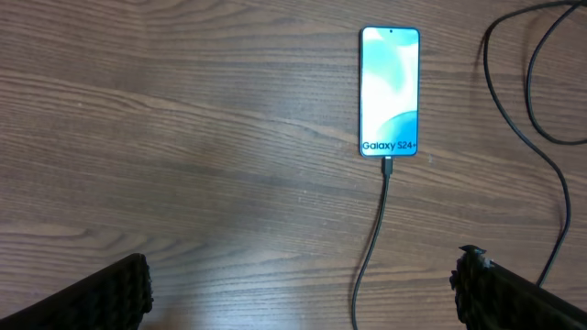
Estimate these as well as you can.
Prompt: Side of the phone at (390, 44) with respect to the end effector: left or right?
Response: Right

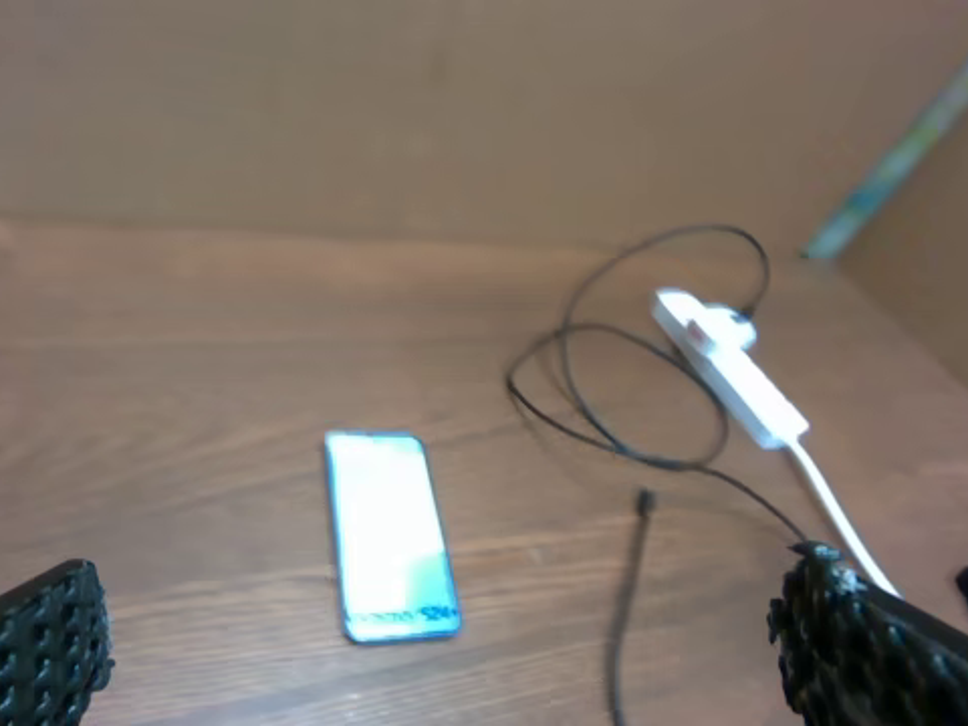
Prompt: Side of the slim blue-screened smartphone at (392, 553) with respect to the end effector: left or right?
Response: Left

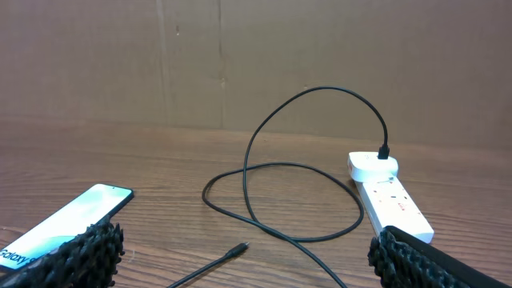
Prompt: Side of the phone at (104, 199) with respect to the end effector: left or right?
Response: Left

